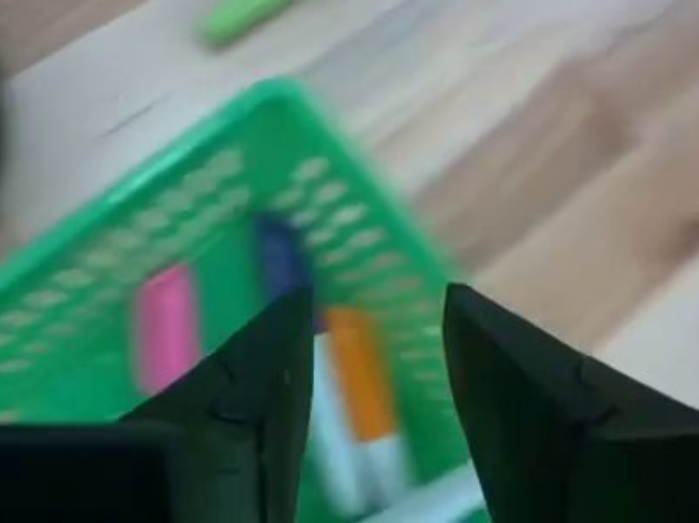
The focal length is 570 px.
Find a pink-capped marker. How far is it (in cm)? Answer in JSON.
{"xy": [166, 305], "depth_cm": 15.7}
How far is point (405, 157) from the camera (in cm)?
18.2
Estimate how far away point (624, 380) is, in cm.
6.9
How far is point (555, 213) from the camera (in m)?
0.188
